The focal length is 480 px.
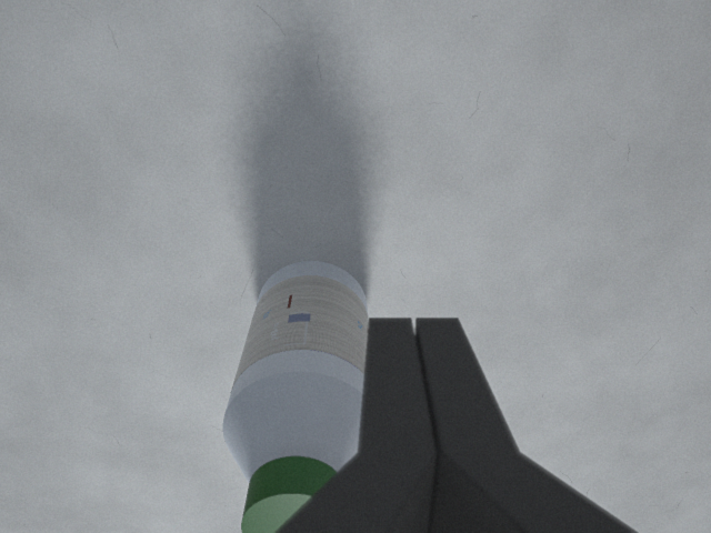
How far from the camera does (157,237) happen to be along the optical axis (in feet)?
0.736

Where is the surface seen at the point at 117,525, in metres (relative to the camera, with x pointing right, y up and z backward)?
(-0.158, -0.172, -0.317)

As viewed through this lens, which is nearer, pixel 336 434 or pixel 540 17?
pixel 336 434

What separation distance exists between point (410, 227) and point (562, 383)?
134mm

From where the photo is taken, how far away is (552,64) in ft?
0.640

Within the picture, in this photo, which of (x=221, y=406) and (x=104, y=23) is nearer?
(x=104, y=23)

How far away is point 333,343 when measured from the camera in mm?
177

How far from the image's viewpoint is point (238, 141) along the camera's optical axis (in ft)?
0.673

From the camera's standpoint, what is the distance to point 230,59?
19.0cm

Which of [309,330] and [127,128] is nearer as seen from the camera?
[309,330]

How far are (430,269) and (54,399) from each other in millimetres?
219

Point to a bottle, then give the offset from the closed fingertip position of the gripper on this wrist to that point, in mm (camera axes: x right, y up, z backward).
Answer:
(298, 390), offset (-29, -22, -69)

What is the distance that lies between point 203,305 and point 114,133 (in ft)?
0.294

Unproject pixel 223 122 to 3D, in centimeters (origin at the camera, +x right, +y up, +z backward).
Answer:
(-5.6, 6.1, -20.2)

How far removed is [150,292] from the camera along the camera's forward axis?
0.780 ft

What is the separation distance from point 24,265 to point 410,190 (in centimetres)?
18.7

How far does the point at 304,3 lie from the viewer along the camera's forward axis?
182 millimetres

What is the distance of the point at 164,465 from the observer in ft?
0.962
